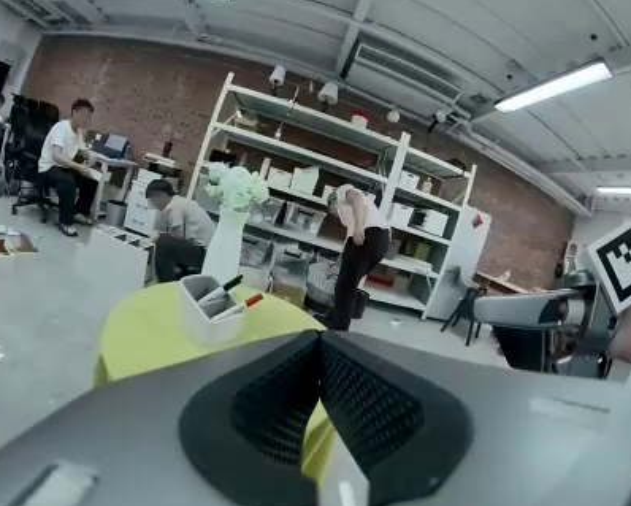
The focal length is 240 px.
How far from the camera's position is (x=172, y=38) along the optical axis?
7.010ft

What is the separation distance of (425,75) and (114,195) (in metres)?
3.957

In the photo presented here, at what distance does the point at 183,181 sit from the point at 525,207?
212.15 inches

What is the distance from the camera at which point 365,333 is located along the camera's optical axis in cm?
212.6

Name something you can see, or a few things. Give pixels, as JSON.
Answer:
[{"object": "holder", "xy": [208, 311]}]

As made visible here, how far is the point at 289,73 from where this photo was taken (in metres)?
2.531

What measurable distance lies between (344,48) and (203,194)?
2.152 m

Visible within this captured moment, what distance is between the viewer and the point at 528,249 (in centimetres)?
352.1

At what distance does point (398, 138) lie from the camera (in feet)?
9.358

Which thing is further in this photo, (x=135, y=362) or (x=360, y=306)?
(x=360, y=306)

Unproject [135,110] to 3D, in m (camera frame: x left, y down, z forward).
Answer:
(2.421, -1.833, 2.387)

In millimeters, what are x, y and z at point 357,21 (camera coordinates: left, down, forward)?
(-377, -2009, 1509)

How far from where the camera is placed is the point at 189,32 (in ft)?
7.194

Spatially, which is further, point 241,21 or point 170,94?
point 170,94

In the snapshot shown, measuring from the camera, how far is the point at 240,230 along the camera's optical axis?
582 mm

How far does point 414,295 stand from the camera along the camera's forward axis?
10.051 feet

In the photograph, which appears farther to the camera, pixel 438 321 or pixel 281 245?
pixel 438 321

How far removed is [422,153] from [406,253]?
4.258 feet
